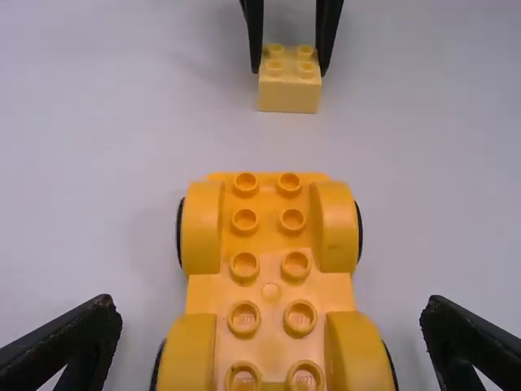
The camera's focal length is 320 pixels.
### With 58 mm more along my pointing direction, would I still be short of the pale-yellow plastic block @ (290,79)?
Yes

### In the end effector frame, what up/down move lines me up with the pale-yellow plastic block @ (290,79)? Tell me briefly.
About 56 mm up.

### Relative to my gripper, is the pale-yellow plastic block @ (290,79) on the left or the right? Answer in a sentence.
I'm going with right.

